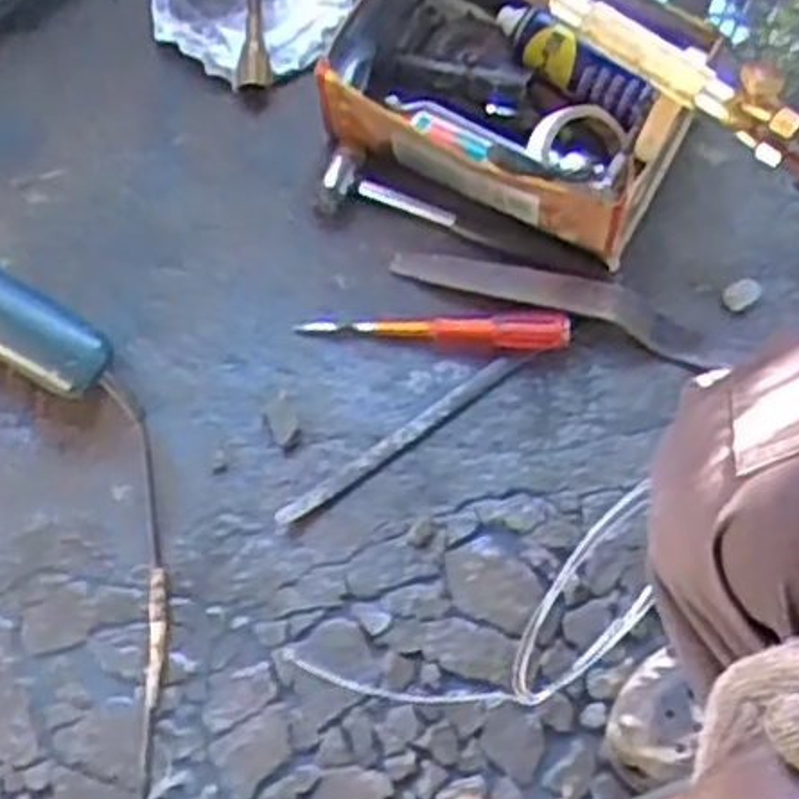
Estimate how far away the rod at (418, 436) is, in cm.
80.9
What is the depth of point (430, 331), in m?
0.82
